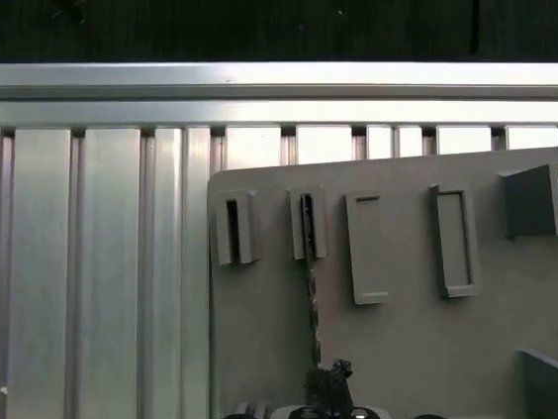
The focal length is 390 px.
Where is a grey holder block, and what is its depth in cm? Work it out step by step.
Position in the image: (453, 209)
Endpoints: (451, 186), (460, 296)
Span in the image = √((460 - 451)² + (296 - 186)²) = 110 px
Physical span ≈ 5.6 cm
Distance from the camera = focal length · physical span / span in the image = 390 · 5.6 / 110 = 19.9 cm
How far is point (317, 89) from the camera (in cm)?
22.2
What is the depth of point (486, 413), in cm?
20.7
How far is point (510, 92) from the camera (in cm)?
22.3
